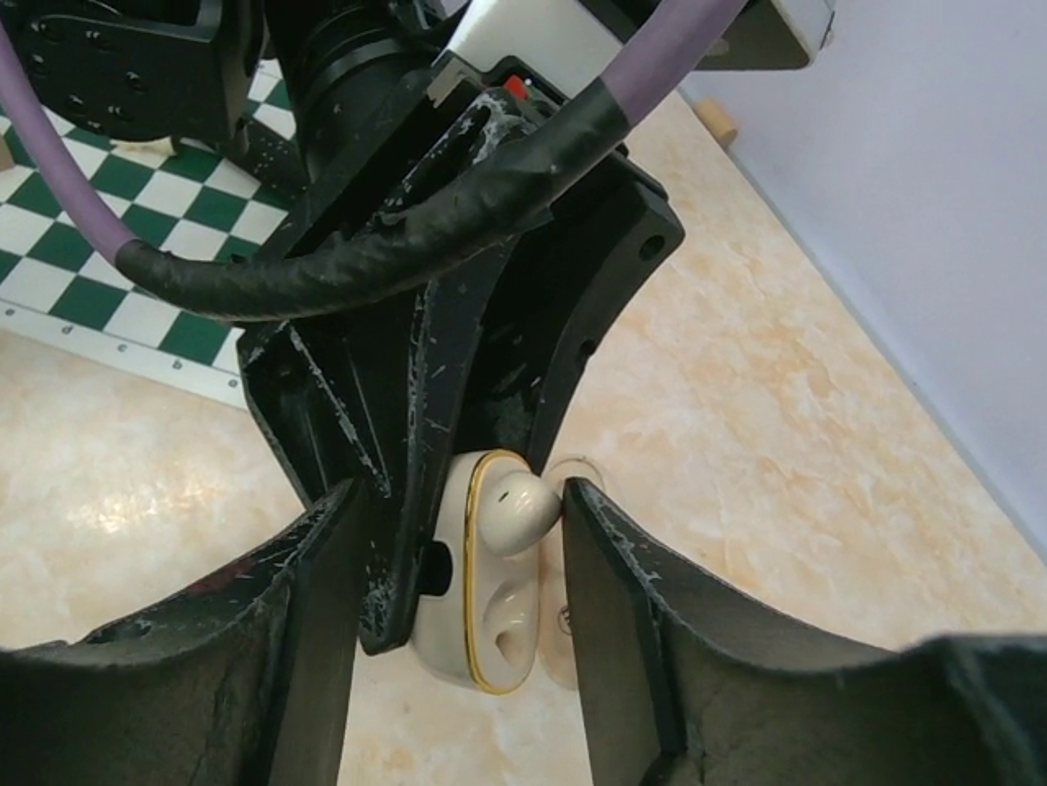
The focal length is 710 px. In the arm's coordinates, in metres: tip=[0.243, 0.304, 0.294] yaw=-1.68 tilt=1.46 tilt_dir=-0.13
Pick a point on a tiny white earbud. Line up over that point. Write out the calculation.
Tiny white earbud: pixel (521, 503)
Where the gripper would land: (457, 511)
Gap right in the image ≈ 0.013 m
Gap up in the image ≈ 0.002 m
Image right, in the arm's axes = (cos(yaw), sin(yaw)) = (cos(-1.68), sin(-1.68)) = (-0.109, -0.994)
Image up, in the arm's axes = (-sin(yaw), cos(yaw)) = (0.994, -0.109)
Move = gap right × image right + gap up × image up = 0.013 × (-0.109, -0.994) + 0.002 × (0.994, -0.109) = (0.001, -0.013) m
Goal = tip + move = (0.243, 0.304) + (0.001, -0.013) = (0.244, 0.291) m
Length of the move = √(0.001² + (-0.013)²) = 0.013 m
Lined up before moving (within 0.02 m)? 0.013 < 0.02, so yes
